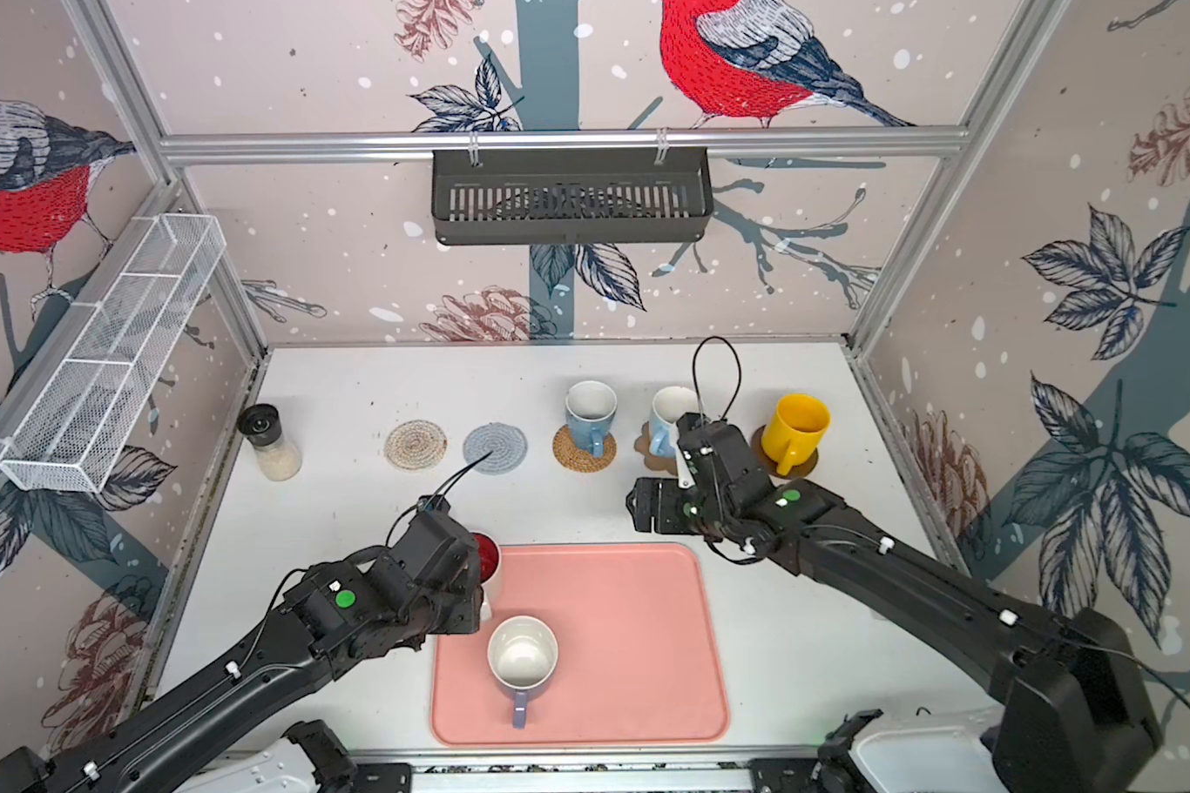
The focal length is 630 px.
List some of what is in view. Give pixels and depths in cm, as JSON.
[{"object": "black hanging basket", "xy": [567, 198], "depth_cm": 107.3}, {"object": "white mug purple handle", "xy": [522, 654], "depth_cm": 84.6}, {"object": "white wire mesh basket", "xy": [178, 251], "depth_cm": 93.9}]
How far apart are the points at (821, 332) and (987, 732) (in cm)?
91.1
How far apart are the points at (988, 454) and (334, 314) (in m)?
1.12
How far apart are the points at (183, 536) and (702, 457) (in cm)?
84.7
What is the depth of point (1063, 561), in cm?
79.4
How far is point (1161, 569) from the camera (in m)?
0.66
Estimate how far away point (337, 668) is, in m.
0.50
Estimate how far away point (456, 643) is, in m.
0.86
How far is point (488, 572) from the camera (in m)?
0.85
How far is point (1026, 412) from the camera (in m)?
0.84
